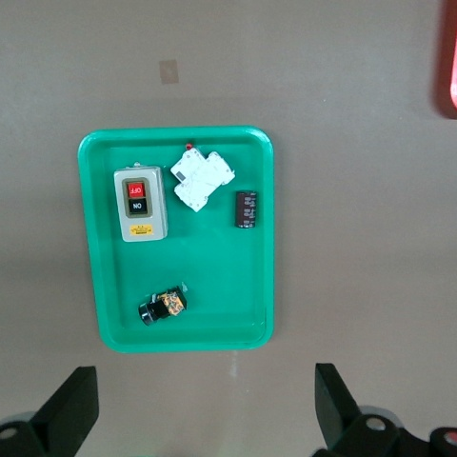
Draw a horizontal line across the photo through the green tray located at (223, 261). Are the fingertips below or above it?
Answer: below
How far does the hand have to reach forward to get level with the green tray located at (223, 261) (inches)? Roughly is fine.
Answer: 16
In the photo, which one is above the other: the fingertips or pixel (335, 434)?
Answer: the fingertips
